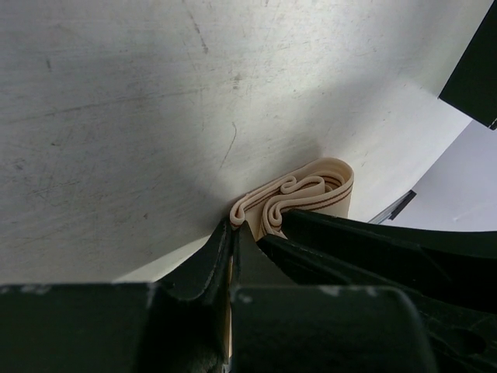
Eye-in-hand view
gap fingertips the cloth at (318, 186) (inches): 2
